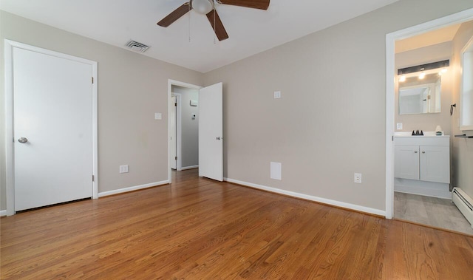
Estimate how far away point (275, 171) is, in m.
3.10
